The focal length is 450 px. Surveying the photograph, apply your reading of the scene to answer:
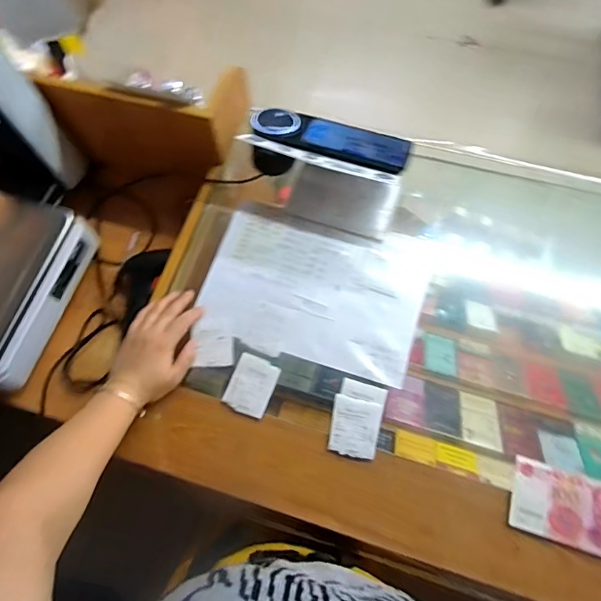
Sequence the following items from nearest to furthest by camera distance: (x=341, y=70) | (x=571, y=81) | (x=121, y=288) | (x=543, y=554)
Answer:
(x=543, y=554)
(x=121, y=288)
(x=571, y=81)
(x=341, y=70)

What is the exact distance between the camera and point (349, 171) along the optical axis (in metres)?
0.614

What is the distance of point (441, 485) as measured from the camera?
568 mm

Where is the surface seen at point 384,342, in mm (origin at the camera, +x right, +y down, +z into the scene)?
(110, 55, 603)

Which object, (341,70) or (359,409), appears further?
(341,70)

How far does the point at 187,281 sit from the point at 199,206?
0.395 feet

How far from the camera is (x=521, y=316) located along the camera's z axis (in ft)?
2.818

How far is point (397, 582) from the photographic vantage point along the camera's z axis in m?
0.531

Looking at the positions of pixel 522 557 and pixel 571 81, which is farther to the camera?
pixel 571 81

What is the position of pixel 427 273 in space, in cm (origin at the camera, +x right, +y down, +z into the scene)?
(17.8, -3.9, 63.7)

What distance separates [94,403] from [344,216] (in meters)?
0.423

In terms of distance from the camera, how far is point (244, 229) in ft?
2.181

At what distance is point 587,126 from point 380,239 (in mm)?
1626

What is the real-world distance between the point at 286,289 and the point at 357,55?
2.001 meters

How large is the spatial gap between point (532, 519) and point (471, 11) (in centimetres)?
242.2

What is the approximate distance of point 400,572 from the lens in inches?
21.23

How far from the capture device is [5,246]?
1.163 m

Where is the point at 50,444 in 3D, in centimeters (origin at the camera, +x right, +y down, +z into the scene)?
(-23.5, 13.4, 42.8)

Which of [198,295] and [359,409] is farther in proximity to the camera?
[198,295]

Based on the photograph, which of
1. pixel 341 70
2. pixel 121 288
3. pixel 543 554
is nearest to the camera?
pixel 543 554

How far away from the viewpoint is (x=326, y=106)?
2.034 m

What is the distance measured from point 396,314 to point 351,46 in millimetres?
2074

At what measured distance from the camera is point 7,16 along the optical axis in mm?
554
